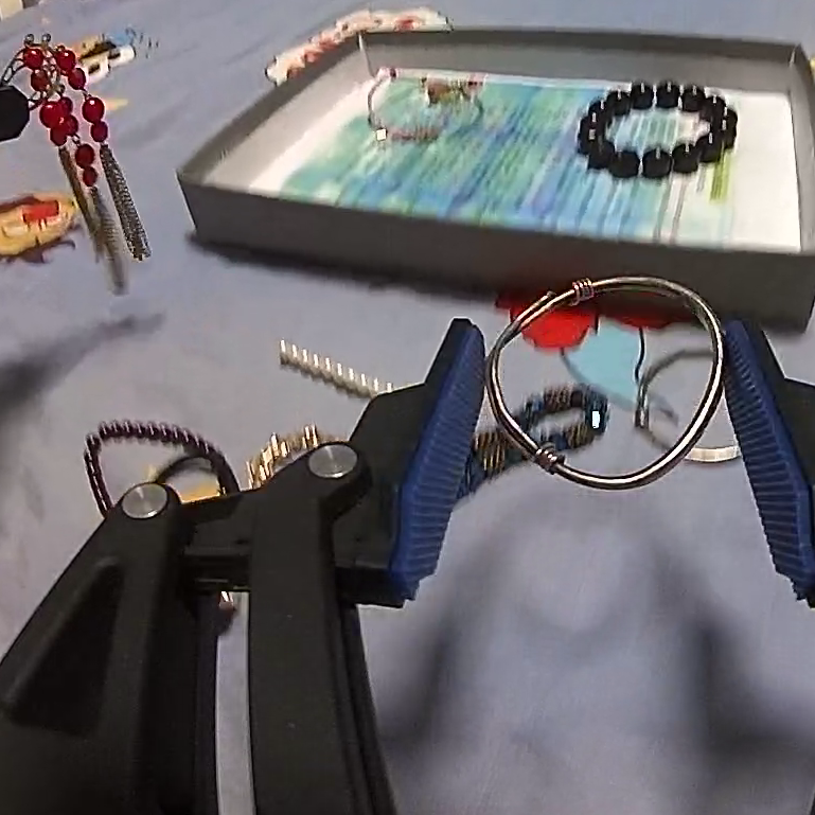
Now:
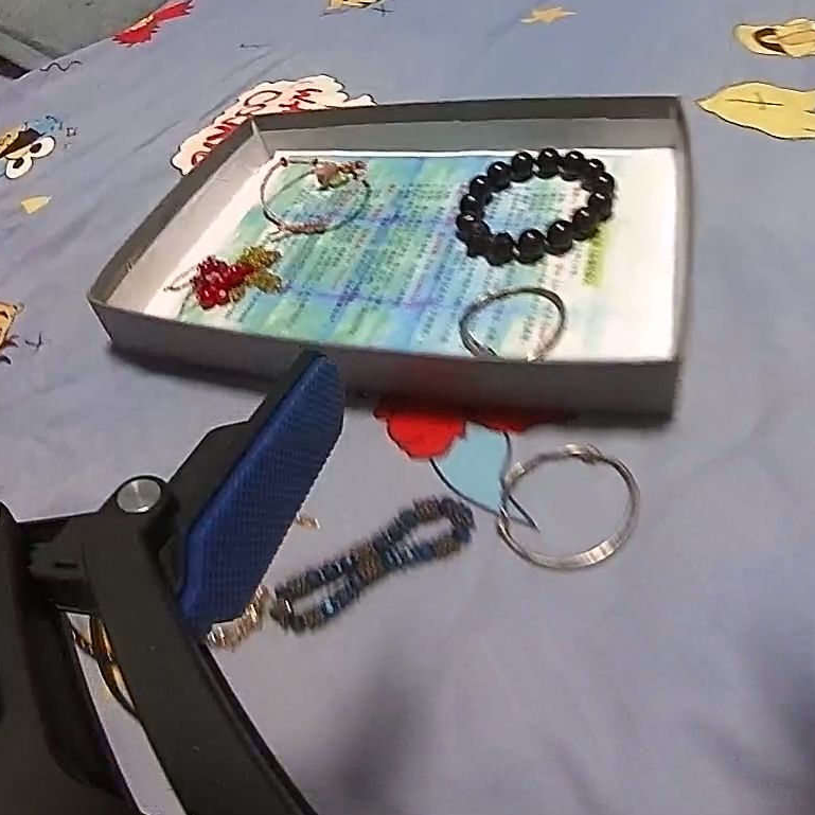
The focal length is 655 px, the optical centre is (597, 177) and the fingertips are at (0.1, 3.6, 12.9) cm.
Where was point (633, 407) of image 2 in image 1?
[772, 311]
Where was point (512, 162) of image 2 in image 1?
[631, 92]
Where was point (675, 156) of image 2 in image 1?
[793, 98]
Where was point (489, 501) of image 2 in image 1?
[624, 393]
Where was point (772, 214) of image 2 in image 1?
out of view
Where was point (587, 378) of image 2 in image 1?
[736, 269]
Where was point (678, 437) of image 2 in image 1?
[814, 341]
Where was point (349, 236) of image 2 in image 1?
[462, 146]
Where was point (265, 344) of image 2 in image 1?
[376, 225]
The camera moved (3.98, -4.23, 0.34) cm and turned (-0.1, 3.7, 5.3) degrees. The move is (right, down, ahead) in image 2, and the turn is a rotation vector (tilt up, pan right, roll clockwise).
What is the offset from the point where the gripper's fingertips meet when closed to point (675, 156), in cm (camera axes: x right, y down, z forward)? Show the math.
In image 1: (793, 98)
Lens distortion: small
Corrected for the turn = (793, 98) rotated by (0.1, -3.7, -5.3) degrees = (740, 83)
Parallax in y = 83 - 156 = -73 px
Pixels from centre = 83 - 177 = -94 px
Depth = (focal length × move down - pixels from centre × move ahead) / parallax = (655 × (-4.23) - (-94) × 0.34) / (-73) = (-2770.65 - (-31.96)) / (-73) = -2738.69 / (-73) = 37.5 cm
Right of the camera = (x - centre x) × depth / focal length = (675 - 597) × 37.5 / 655 = 4.5 cm
Down from the camera = (y - centre y) × depth / focal length = (156 - 177) × 37.5 / 655 = -1.2 cm
Offset = (right, down, depth) - fingertips = (4.5, -1.2, 37.5) - (0.1, 3.6, 12.9) = (4.4, -4.8, 24.6) cm
Between the fingers? no
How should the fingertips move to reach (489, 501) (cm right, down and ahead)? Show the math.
In image 1: (624, 393)
Lens distortion: too large to triangulate
Estimated depth ≈ 20.5 cm
Right of the camera ≈ -3.8 cm
Down from the camera ≈ 11.3 cm
Offset = (right, down, depth) - fingertips = (-3.8, 11.3, 20.5) - (0.1, 3.6, 12.9) = (-3.9, 7.7, 7.6) cm
Between the fingers? no
